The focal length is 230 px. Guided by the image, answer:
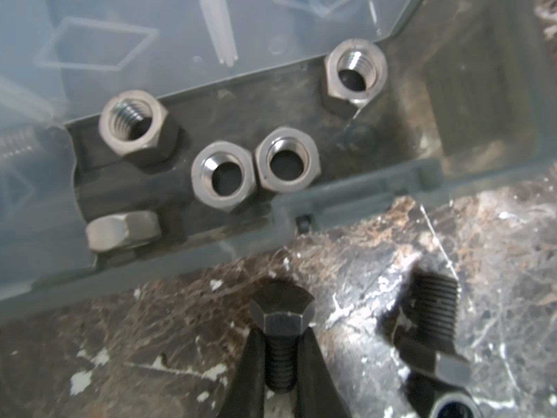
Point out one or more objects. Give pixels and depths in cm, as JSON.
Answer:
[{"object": "black screw", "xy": [283, 320], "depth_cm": 7.8}]

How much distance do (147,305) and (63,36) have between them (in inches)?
3.53

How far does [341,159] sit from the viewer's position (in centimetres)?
10.3

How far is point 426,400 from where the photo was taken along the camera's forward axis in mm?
92

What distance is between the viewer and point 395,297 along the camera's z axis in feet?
0.332

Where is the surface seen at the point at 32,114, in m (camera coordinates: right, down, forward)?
(-0.086, -0.031, 0.083)

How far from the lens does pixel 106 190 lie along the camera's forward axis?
0.099m

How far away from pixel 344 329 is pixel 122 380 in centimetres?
9.6

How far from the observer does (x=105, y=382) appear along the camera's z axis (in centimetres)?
9.9

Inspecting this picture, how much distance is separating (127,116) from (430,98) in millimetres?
118

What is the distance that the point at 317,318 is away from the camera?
0.330 feet

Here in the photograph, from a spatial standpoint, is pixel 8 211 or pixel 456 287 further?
pixel 456 287

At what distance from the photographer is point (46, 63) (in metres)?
0.069

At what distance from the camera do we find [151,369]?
0.099 m

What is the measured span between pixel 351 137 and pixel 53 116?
12.0 centimetres

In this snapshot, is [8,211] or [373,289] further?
[373,289]

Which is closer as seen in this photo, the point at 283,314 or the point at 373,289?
the point at 283,314

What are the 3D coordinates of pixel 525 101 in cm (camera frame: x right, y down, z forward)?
(6.3, -2.6, 5.9)
